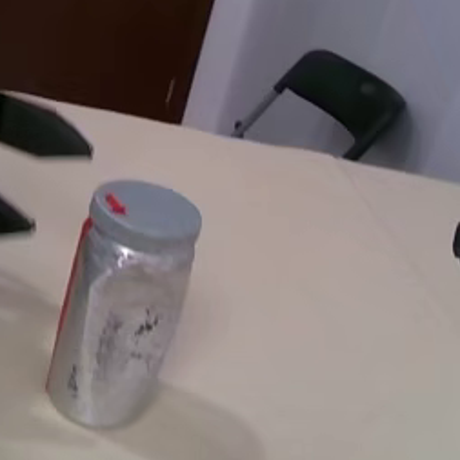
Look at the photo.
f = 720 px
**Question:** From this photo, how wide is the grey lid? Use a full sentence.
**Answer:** To fit around the grey lid, the fingers should spread 52 mm.

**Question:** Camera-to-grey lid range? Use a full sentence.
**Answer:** The grey lid appears at a camera distance of 324 mm.

